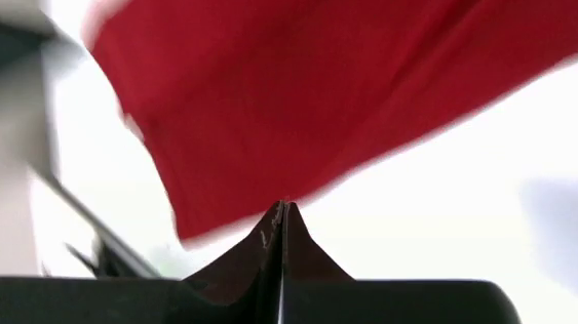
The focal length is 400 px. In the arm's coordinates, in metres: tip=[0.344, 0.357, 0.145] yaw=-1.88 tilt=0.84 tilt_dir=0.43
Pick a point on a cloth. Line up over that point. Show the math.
Cloth: at (295, 48)
Spot straight below the gripper: (412, 147)
Gap right in the image ≈ -0.082 m
Gap up in the image ≈ 0.055 m
Image right, in the arm's axes = (cos(yaw), sin(yaw)) = (cos(-1.88), sin(-1.88)) = (-0.304, -0.953)
Image up, in the arm's axes = (-sin(yaw), cos(yaw)) = (0.953, -0.304)
Move = gap right × image right + gap up × image up = -0.082 × (-0.304, -0.953) + 0.055 × (0.953, -0.304) = (0.077, 0.061) m
Goal = tip + move = (0.344, 0.357) + (0.077, 0.061) = (0.421, 0.418) m
Length of the move = √(0.077² + 0.061²) = 0.098 m
Lined up before the move (within 0.02 m)? 0.098 ≥ 0.02, so no
